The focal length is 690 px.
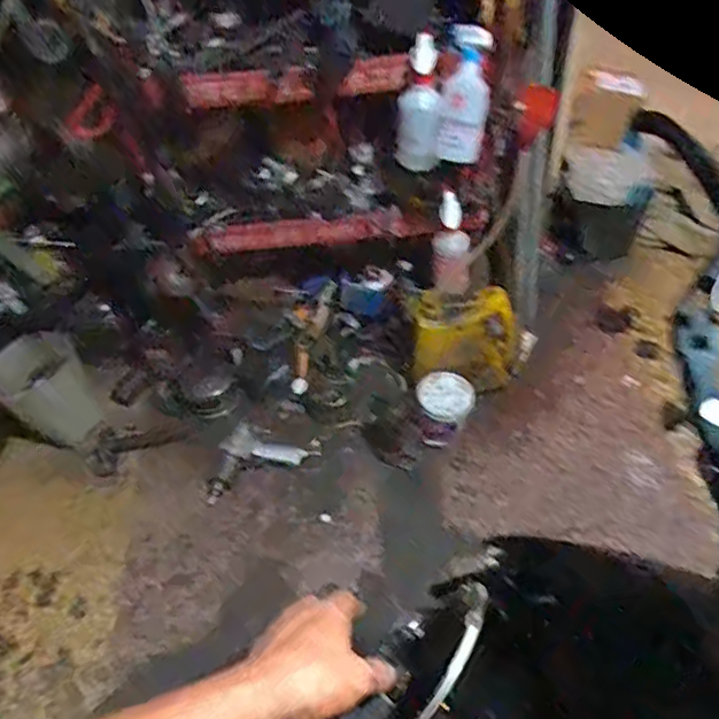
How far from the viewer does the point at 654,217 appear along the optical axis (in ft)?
6.582

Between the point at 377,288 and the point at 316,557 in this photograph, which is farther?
the point at 377,288

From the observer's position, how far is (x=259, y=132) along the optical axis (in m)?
1.435

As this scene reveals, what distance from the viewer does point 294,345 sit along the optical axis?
1.668 meters

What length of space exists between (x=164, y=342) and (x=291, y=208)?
0.431 meters

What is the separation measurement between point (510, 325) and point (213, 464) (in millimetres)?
779

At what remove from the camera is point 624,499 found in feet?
4.818

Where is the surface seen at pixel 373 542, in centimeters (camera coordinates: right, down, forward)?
(3.0, 38.8, 145.9)

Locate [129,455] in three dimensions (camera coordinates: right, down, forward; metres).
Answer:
(-0.547, 0.228, 1.637)

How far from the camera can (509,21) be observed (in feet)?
3.838

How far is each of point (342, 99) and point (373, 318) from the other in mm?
542

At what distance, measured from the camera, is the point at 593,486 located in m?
1.472

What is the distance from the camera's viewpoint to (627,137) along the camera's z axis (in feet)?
6.159

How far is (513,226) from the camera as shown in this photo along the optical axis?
1.582m

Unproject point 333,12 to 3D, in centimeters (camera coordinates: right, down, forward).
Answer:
(-4.6, -62.1, 123.1)

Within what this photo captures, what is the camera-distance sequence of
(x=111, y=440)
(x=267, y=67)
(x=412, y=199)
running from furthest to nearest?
(x=111, y=440) > (x=412, y=199) > (x=267, y=67)

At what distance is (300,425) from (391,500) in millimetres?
277

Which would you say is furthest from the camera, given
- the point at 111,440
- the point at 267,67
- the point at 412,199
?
the point at 111,440

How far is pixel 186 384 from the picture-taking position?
1.655 m

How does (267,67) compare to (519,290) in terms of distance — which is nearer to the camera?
(267,67)

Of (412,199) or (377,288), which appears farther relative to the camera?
(377,288)

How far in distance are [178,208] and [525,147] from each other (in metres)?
0.746

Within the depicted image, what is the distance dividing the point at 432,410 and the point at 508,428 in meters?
0.194
